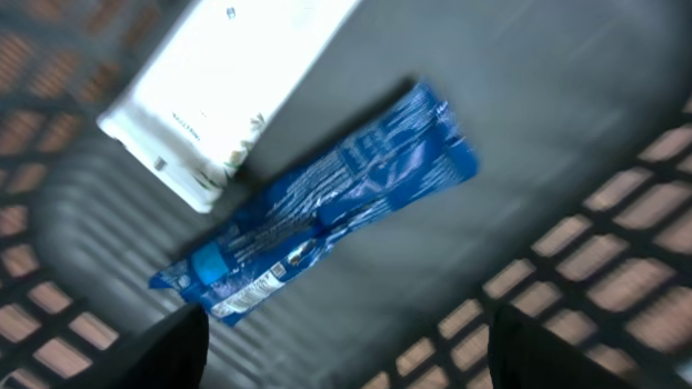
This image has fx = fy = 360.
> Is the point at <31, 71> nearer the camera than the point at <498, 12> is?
Yes.
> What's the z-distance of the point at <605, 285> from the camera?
~15.6 centimetres.
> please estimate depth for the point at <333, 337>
~24.1 centimetres.
